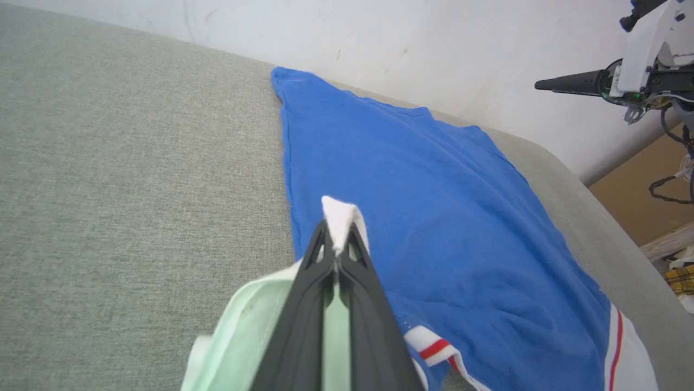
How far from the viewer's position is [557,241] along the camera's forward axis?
0.309 metres

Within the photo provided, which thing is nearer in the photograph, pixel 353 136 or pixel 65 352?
pixel 65 352

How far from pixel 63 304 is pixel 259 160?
147 mm

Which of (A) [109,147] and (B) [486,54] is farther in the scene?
(B) [486,54]

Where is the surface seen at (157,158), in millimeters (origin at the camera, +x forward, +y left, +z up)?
(196, 138, 23)

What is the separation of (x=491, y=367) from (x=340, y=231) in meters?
0.172

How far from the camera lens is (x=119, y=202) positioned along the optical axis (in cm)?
16.6

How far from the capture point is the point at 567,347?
0.204 metres

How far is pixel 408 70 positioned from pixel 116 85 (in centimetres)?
50.2

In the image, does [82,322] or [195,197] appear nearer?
[82,322]

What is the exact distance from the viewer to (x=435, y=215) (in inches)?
10.05

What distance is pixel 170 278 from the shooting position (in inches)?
5.95

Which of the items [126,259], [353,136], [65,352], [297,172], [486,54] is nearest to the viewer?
[65,352]

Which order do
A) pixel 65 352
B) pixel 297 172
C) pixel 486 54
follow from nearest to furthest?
pixel 65 352 → pixel 297 172 → pixel 486 54

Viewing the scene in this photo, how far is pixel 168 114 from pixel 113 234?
0.119 metres

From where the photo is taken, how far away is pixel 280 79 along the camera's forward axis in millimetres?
328

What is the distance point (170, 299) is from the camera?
146 mm

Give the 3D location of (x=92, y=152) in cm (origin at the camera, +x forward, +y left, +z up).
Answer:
(18.1, 17.5, 2.5)

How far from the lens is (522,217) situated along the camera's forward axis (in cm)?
29.1

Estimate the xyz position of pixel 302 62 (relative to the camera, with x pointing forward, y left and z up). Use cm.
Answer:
(52.3, 8.1, 24.9)

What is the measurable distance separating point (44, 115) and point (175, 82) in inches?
4.26

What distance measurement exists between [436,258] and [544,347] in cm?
10.0

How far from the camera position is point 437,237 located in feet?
0.783
